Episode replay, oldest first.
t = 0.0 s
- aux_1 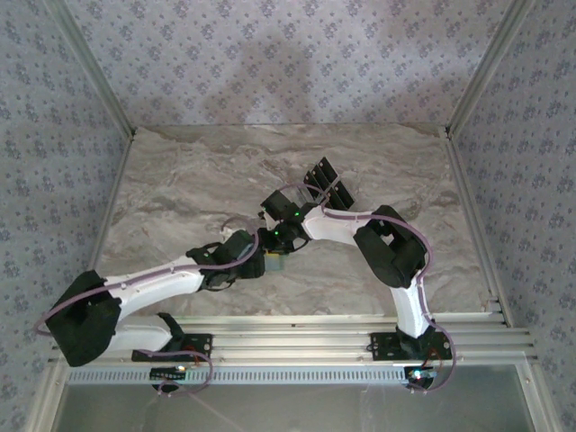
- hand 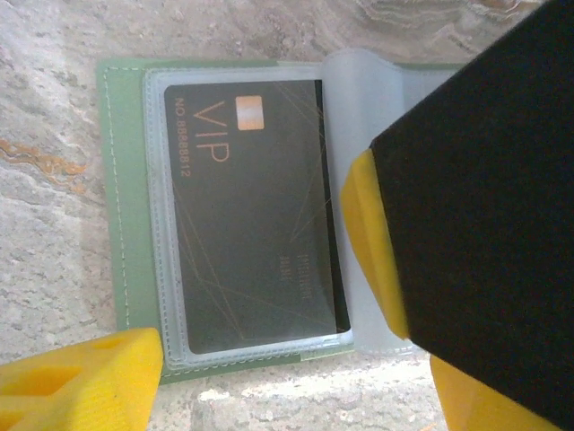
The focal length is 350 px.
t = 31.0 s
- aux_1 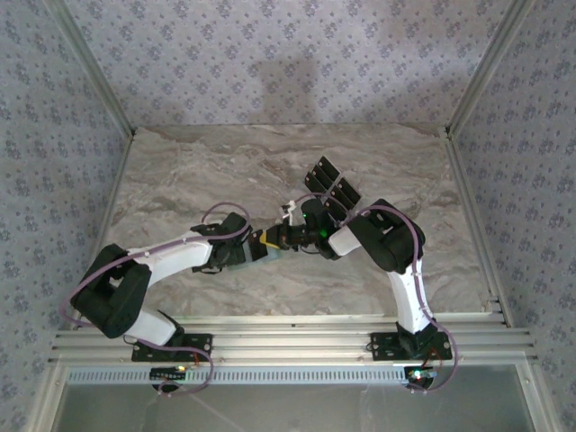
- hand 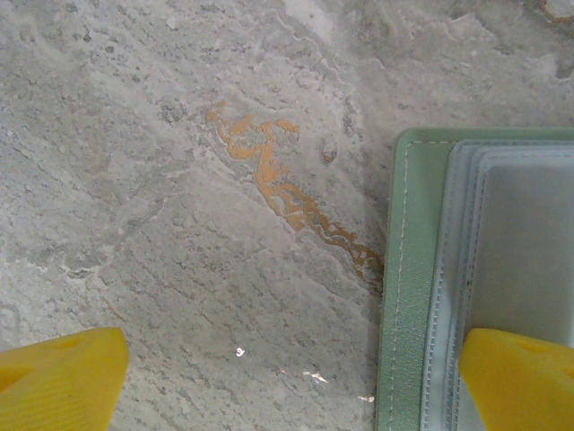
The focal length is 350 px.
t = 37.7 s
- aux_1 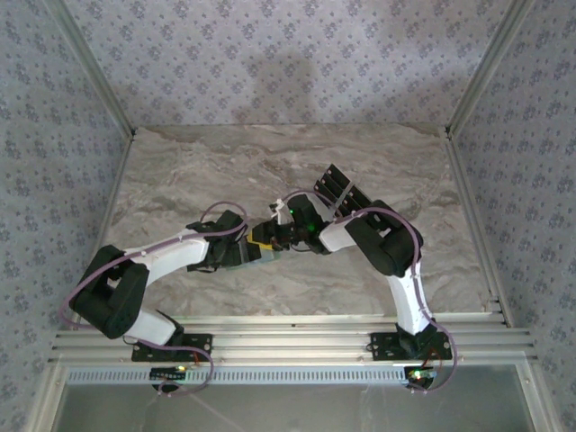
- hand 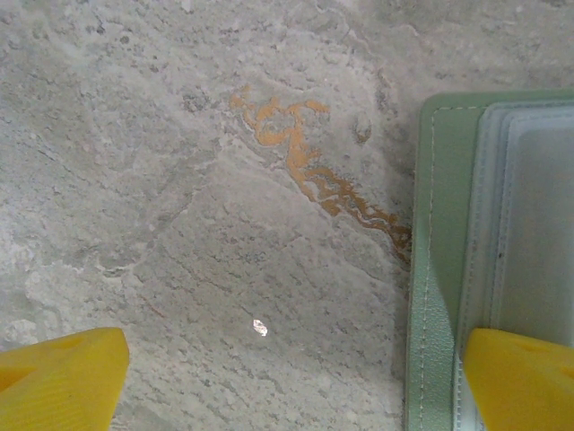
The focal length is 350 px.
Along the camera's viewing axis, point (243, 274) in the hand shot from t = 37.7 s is 4 inches out.
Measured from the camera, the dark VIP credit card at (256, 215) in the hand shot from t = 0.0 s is 5 inches away.
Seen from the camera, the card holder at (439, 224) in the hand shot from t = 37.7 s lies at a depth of 3 inches.
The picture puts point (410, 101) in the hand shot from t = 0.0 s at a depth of 5 inches.
